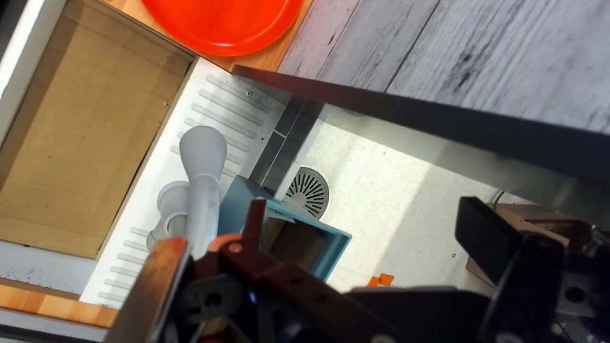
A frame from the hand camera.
Not the pixel distance, the real one: how far is the point at <235, 143> from the plate seen at <223, 24>? Write numbers in words.
thirteen centimetres
Not the pixel distance, the real one: how far is the point at <271, 185> from the point at <581, 60>? Write numbers in words.
twenty-eight centimetres
Not the pixel distance, the real one: how far is the point at <223, 297> from the point at <100, 113>? Write numbers in words.
forty-two centimetres
Not the pixel distance, the real one: how far is the point at <350, 188> from the point at <166, 273>? Write numbers in words.
one hundred five centimetres
Estimate the distance between the camera and the point at <100, 113>. Write numbers in words.
forty-five centimetres
Does the point at <271, 185> lie beyond 90 centimetres of the camera? Reply YES or NO.
NO
